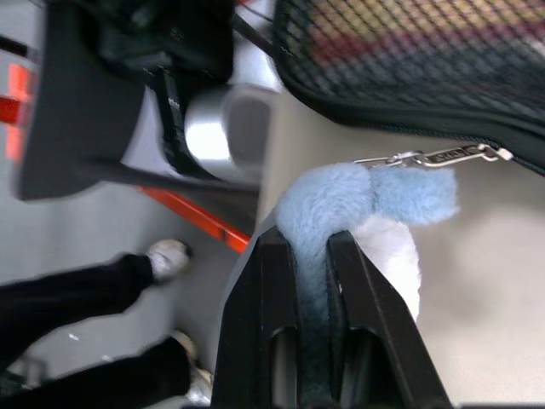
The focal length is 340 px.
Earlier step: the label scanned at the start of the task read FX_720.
### What's the distance from my viewpoint to the fluffy blue zipper charm seen at (341, 205) in centimetres?
The fluffy blue zipper charm seen at (341, 205) lies at roughly 8.3 cm from the camera.

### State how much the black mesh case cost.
Can't tell from the photo.

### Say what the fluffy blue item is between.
The black gripper's fingers.

### What's the z-distance of the surface at (491, 135) from the camera in centimetres?
Judging by eye, the surface at (491, 135) is 12.5 cm from the camera.

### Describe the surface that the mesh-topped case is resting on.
It is resting on a plain, light beige or off-white tabletop.

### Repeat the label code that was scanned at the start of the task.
FX_720

### Next: the surface at (298, 141) or the surface at (180, 117), which is closer to the camera?
Out of the surface at (298, 141) and the surface at (180, 117), closest to the camera is the surface at (298, 141).

